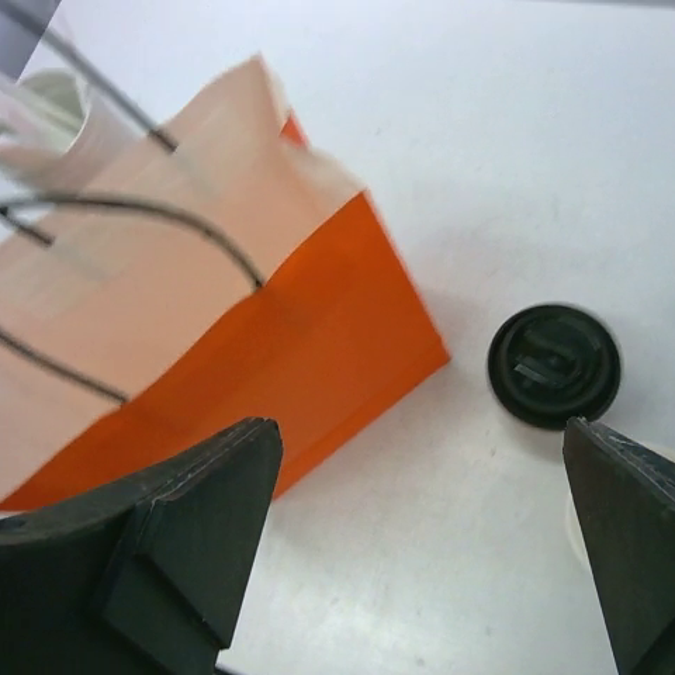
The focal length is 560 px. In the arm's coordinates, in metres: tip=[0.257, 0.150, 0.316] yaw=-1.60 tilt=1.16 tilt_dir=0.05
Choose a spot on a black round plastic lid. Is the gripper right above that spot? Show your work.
Black round plastic lid: pixel (554, 364)
Spot straight below the gripper: (486, 468)
Offset right in the picture ≈ 0.052 m
Offset up in the picture ≈ 0.061 m
Picture right, in the arm's axes = (cos(yaw), sin(yaw)) = (cos(-1.60), sin(-1.60)) = (-0.029, -1.000)
Picture up, in the arm's axes = (-sin(yaw), cos(yaw)) = (1.000, -0.029)
Move = offset right × picture right + offset up × picture up = 0.052 × (-0.029, -1.000) + 0.061 × (1.000, -0.029) = (0.059, -0.054) m
Target = tip + move = (0.257, 0.150) + (0.059, -0.054) = (0.316, 0.096) m
Distance to move = √(0.059² + (-0.054)²) = 0.080 m
Lined up (within 0.02 m)? 0.080 ≥ 0.02, so no
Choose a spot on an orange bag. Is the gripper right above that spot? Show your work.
Orange bag: pixel (132, 301)
Spot straight below the gripper: (486, 468)
Offset right in the picture ≈ -0.174 m
Offset up in the picture ≈ 0.077 m
Picture right, in the arm's axes = (cos(yaw), sin(yaw)) = (cos(-1.60), sin(-1.60)) = (-0.029, -1.000)
Picture up, in the arm's axes = (-sin(yaw), cos(yaw)) = (1.000, -0.029)
Move = offset right × picture right + offset up × picture up = -0.174 × (-0.029, -1.000) + 0.077 × (1.000, -0.029) = (0.082, 0.172) m
Target = tip + move = (0.257, 0.150) + (0.082, 0.172) = (0.339, 0.322) m
Distance to move = √(0.082² + 0.172²) = 0.191 m
Lined up (within 0.02 m)? 0.191 ≥ 0.02, so no
